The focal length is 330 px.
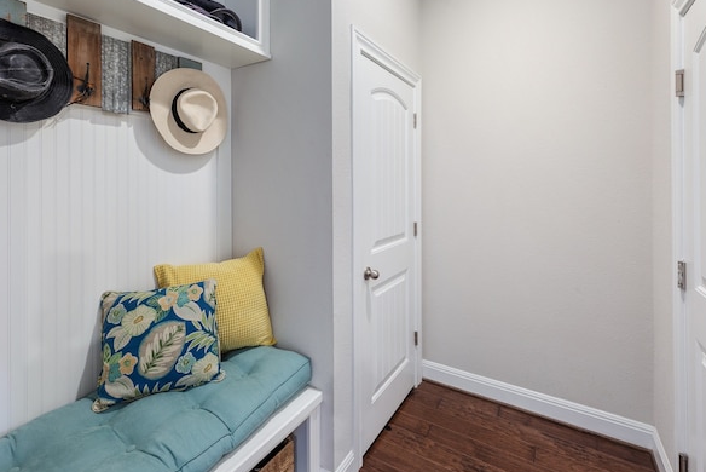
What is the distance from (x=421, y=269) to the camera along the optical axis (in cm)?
231

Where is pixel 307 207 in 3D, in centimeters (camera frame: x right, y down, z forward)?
(-20, -12, 144)

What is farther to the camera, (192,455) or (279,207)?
(279,207)

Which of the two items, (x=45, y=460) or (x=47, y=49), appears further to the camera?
(x=47, y=49)

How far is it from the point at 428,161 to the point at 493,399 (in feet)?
5.28

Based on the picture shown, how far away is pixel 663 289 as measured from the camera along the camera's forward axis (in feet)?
4.95

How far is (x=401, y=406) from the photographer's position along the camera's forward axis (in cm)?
205

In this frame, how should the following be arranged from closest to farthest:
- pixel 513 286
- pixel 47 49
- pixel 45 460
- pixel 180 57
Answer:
pixel 45 460 → pixel 47 49 → pixel 180 57 → pixel 513 286

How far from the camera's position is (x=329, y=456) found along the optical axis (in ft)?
4.60

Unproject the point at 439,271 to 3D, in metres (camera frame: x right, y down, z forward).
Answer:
(0.60, 0.25, 2.29)

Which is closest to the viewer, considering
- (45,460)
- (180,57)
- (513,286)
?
(45,460)

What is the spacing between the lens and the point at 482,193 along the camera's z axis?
82.9 inches

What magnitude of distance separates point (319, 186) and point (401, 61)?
1.08 metres

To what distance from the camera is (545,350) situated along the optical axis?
6.39ft

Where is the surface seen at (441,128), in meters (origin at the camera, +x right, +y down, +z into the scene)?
(0.59, -0.71, 2.23)

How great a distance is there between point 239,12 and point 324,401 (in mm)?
1832

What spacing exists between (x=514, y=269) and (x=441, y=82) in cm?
129

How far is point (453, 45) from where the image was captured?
216 centimetres

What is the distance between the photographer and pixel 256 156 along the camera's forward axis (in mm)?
1595

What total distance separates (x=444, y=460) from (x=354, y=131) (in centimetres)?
163

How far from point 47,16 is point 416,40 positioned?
1857 millimetres

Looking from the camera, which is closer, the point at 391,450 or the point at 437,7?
the point at 391,450

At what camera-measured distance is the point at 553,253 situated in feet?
6.28
